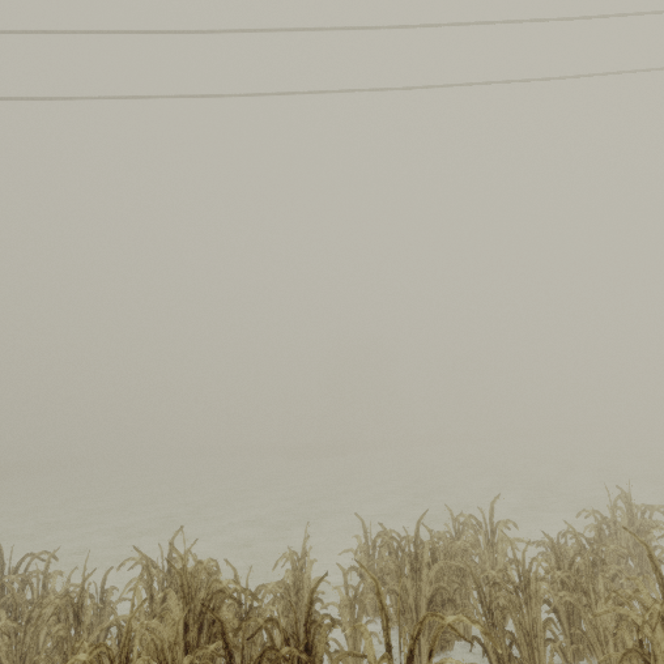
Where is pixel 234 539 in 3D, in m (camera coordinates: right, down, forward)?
(-3.35, 7.33, 14.34)

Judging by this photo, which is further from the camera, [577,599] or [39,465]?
[39,465]

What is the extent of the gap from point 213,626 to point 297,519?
14603 mm

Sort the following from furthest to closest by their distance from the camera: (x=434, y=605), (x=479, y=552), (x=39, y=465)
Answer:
1. (x=39, y=465)
2. (x=479, y=552)
3. (x=434, y=605)

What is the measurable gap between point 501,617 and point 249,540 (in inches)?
461

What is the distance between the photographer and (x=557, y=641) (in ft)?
15.5

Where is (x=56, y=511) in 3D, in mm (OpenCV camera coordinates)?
(-15815, 10620, 24775)

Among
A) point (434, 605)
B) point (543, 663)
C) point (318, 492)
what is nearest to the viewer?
point (543, 663)

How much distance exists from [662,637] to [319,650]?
252cm

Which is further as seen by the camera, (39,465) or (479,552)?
(39,465)

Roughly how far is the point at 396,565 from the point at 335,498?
17.5m

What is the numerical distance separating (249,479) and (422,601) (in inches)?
1214

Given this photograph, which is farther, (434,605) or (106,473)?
(106,473)

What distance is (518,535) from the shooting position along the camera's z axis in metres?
11.4

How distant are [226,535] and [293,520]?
2.81 metres

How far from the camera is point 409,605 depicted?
16.5ft

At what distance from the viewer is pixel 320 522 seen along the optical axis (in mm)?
15946

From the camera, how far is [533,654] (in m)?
4.19

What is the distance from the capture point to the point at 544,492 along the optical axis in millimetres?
18469

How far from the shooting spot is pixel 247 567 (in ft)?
35.3

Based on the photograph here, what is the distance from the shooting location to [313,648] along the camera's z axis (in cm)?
304
